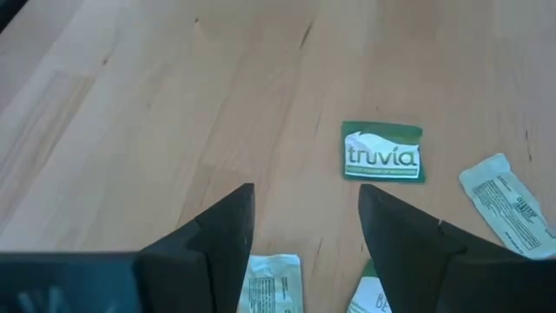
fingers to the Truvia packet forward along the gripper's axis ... 7.3 cm
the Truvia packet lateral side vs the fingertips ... right
